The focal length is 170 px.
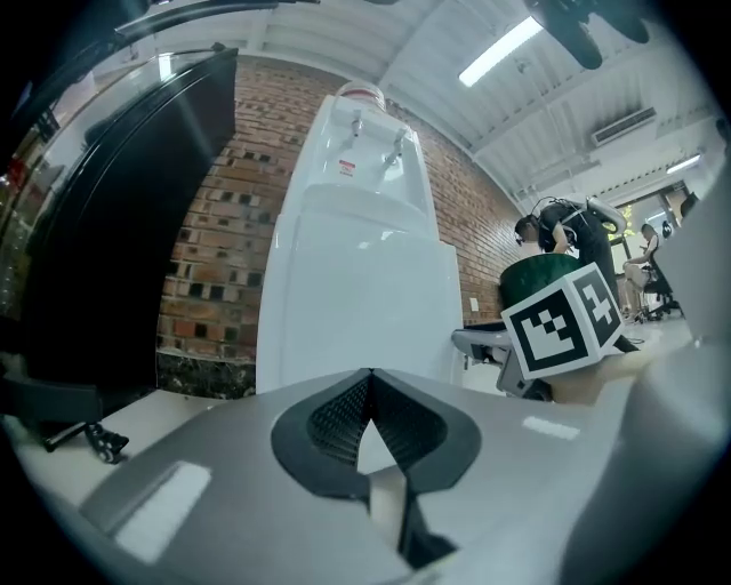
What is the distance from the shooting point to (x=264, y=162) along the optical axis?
575 mm

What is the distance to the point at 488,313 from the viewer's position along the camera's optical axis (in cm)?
113.7

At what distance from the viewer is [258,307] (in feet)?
1.626

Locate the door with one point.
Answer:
(366, 297)

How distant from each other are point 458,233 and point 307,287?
4.081ft

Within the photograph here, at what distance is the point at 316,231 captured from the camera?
0.221 meters

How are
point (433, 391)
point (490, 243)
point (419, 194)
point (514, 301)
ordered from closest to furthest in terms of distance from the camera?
1. point (433, 391)
2. point (419, 194)
3. point (514, 301)
4. point (490, 243)

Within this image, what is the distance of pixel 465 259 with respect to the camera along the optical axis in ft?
3.629

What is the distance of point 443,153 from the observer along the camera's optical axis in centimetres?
140.8

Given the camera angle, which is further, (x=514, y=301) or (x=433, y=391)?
(x=514, y=301)

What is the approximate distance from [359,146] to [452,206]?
113.8cm

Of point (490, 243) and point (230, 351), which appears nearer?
point (230, 351)

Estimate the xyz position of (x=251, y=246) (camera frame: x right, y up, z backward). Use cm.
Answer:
(-39.2, 14.3, -51.6)

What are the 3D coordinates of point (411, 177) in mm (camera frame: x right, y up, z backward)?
(107, 265, -366)

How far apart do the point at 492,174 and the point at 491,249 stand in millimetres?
2196

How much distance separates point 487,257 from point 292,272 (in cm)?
159.8

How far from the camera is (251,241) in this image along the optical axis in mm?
517

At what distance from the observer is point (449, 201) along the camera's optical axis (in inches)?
46.48
